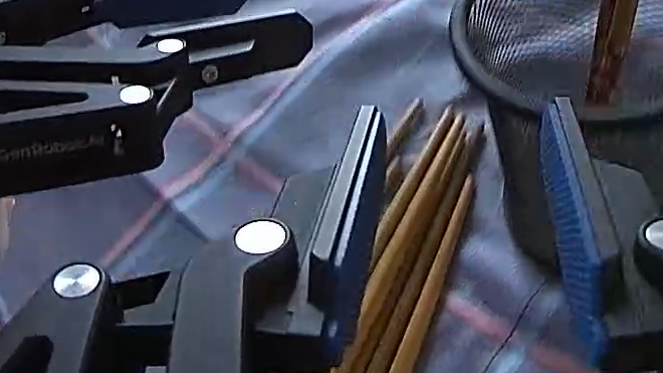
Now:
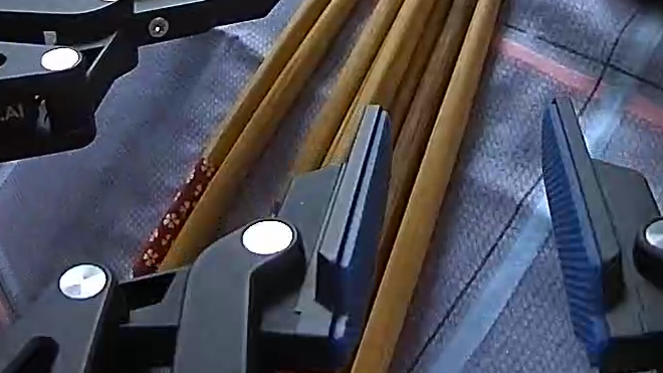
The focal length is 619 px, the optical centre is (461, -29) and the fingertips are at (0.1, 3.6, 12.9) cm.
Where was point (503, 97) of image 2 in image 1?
[446, 337]
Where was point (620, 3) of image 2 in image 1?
[533, 274]
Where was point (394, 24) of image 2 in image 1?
[369, 280]
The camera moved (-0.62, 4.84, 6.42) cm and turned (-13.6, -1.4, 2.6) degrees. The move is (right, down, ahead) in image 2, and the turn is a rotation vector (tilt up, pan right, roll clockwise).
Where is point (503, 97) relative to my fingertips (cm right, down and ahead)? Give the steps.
Same point in image 1: (446, 337)
Lens distortion: too large to triangulate
Depth ≈ 14.9 cm
Right of the camera = (x − centre x) × depth ÷ focal length = (503 − 461) × 14.9 ÷ 619 = 1.0 cm
Down from the camera = (y − centre y) × depth ÷ focal length = (97 − (-29)) × 14.9 ÷ 619 = 3.0 cm
From the fingertips = (right, down, depth) − fingertips = (1.0, 3.0, 14.9) − (0.1, 3.6, 12.9) = (0.9, -0.6, 2.0) cm
Between the fingers? no
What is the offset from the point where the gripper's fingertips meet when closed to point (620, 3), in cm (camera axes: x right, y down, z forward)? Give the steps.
Same point in image 1: (533, 274)
Lens distortion: too large to triangulate
Depth ≈ 15.7 cm
Right of the camera = (x − centre x) × depth ÷ focal length = (620 − 461) × 15.7 ÷ 619 = 4.0 cm
Down from the camera = (y − centre y) × depth ÷ focal length = (3 − (-29)) × 15.7 ÷ 619 = 0.8 cm
From the fingertips = (right, down, depth) − fingertips = (4.0, 0.8, 15.7) − (0.1, 3.6, 12.9) = (3.9, -2.8, 2.8) cm
Between the fingers? no
